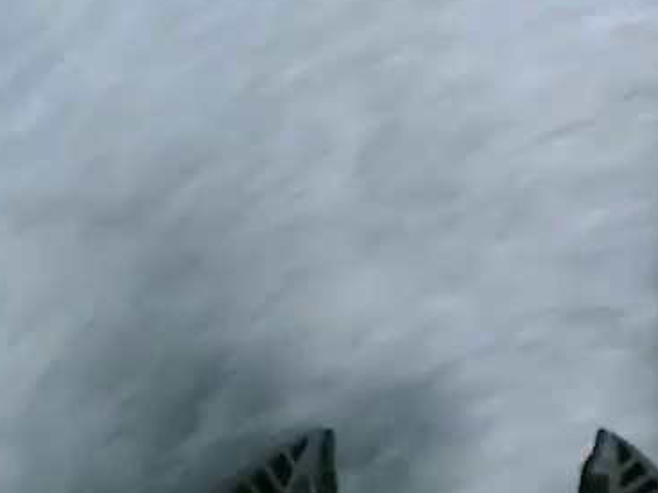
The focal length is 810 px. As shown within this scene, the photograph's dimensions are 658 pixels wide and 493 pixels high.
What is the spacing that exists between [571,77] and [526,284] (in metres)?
0.071

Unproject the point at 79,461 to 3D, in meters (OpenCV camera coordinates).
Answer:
(-0.063, 0.055, 0.210)

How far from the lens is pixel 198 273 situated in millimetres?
232

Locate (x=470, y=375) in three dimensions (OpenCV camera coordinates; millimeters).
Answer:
(35, 32, 198)

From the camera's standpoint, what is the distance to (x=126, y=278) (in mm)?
236

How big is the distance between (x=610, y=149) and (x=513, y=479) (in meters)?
0.098

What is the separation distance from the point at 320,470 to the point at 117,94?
0.188m

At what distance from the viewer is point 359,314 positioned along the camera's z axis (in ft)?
0.701

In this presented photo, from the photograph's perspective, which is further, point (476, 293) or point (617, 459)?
point (476, 293)

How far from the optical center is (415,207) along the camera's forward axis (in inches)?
8.96

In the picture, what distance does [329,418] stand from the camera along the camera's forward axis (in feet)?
0.658

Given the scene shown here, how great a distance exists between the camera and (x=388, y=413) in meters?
0.198

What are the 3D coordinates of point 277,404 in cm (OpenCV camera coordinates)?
(-1.3, 4.0, 20.6)

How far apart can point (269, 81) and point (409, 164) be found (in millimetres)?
58

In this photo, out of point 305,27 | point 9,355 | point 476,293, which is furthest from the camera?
point 305,27

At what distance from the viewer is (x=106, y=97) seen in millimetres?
276

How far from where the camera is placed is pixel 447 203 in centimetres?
22.6

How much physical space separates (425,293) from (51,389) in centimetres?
10.4

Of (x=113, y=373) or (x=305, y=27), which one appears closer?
(x=113, y=373)

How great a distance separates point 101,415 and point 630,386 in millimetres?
135

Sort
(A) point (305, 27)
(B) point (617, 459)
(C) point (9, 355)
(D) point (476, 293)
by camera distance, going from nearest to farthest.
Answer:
1. (B) point (617, 459)
2. (D) point (476, 293)
3. (C) point (9, 355)
4. (A) point (305, 27)

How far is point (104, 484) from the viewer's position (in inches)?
8.07
